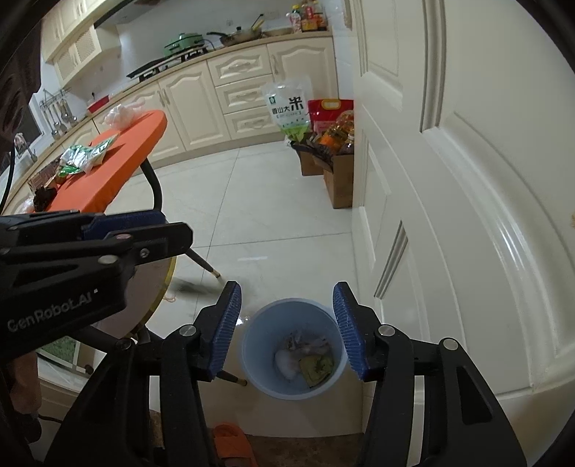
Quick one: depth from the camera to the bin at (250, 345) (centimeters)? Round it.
Around 50 cm.
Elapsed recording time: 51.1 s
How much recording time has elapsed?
51.1 s
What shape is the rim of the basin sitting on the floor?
The basin's rim is round.
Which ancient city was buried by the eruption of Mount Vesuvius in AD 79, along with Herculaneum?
Pompeii
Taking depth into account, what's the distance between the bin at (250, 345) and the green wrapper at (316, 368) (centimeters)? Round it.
Around 25 cm.
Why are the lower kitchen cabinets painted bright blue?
They aren't blue; they're cream-white.
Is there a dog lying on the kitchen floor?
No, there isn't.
